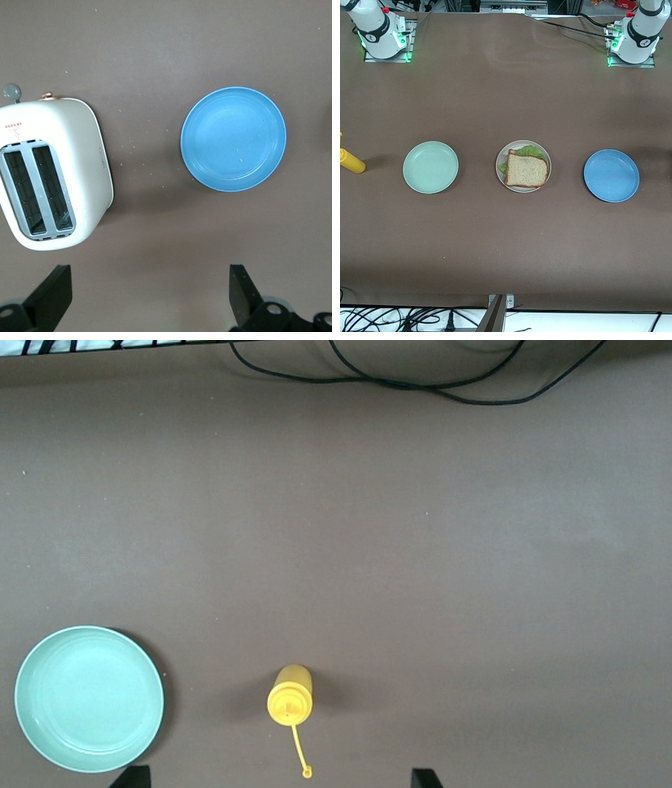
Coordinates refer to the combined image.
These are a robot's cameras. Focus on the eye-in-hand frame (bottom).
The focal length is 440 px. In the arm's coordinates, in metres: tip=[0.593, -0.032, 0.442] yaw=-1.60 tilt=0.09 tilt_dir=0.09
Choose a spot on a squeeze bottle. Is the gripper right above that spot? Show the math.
Squeeze bottle: pixel (291, 695)
Going straight down, the gripper lands at: (306, 652)
Gap right in the image ≈ -0.013 m
Gap up in the image ≈ -0.029 m
Image right, in the arm's axes = (cos(yaw), sin(yaw)) = (cos(-1.60), sin(-1.60)) = (-0.029, -1.000)
Image up, in the arm's axes = (-sin(yaw), cos(yaw)) = (1.000, -0.029)
Move = gap right × image right + gap up × image up = -0.013 × (-0.029, -1.000) + (-0.029) × (1.000, -0.029) = (-0.029, 0.014) m
New position = tip + move = (0.593, -0.032) + (-0.029, 0.014) = (0.564, -0.018) m
Length of the move = √((-0.029)² + 0.014²) = 0.032 m
Lined up (within 0.02 m)? 0.032 ≥ 0.02, so no
